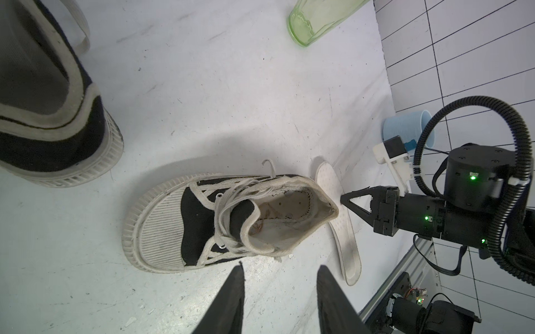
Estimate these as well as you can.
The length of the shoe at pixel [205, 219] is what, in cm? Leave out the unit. 23.0
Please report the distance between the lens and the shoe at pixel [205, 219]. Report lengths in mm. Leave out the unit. 200
